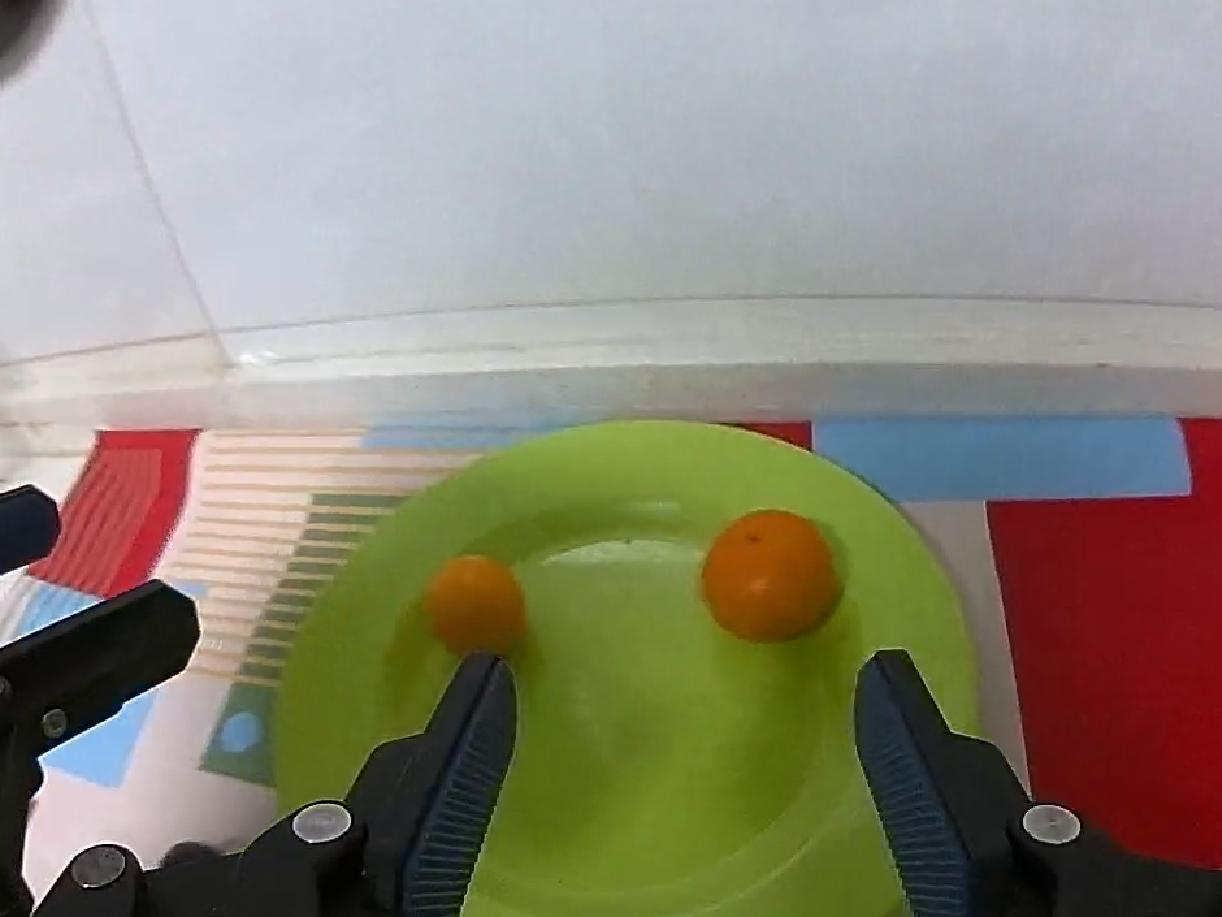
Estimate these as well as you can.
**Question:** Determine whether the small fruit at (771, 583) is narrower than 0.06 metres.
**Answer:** Yes

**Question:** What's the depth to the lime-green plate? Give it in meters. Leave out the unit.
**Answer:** 0.203

